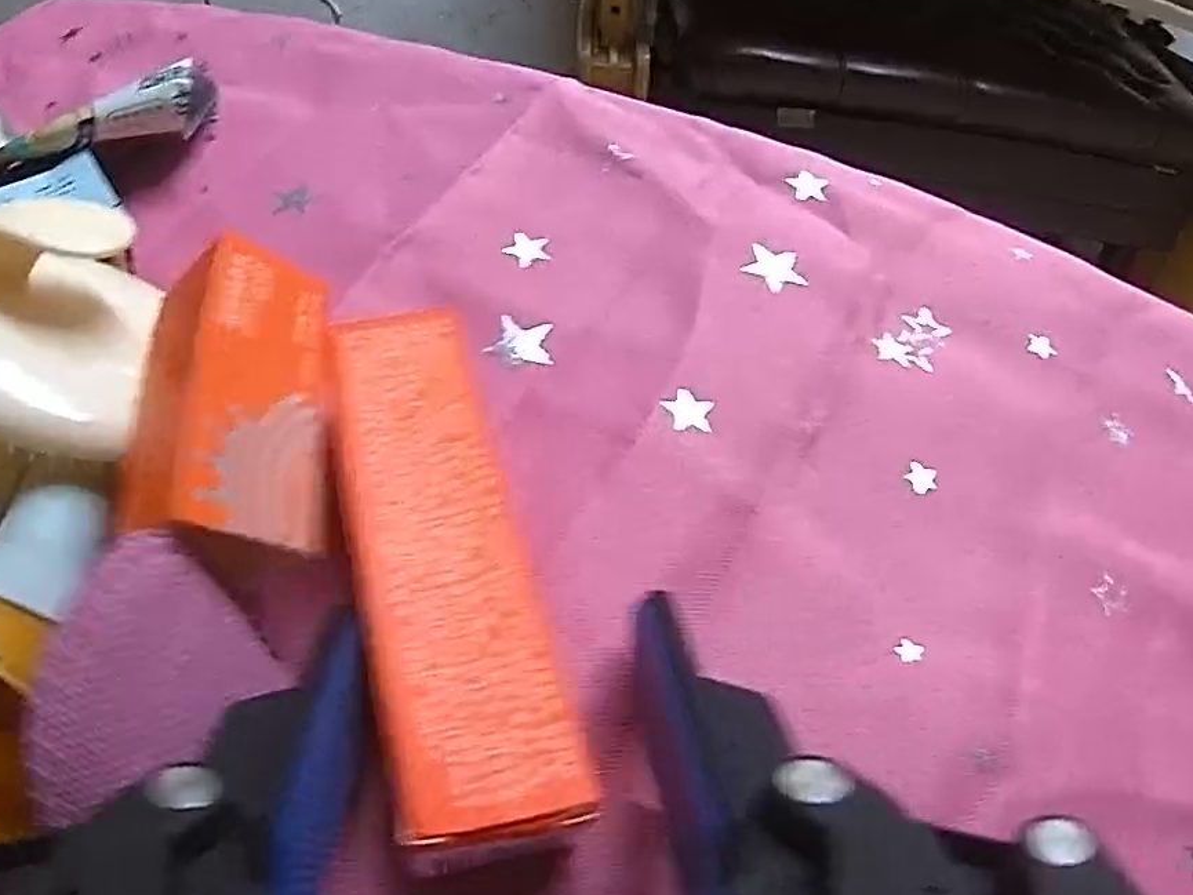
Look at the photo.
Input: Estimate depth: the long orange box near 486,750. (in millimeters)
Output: 99 millimeters
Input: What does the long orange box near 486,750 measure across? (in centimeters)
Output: 2.4 centimeters
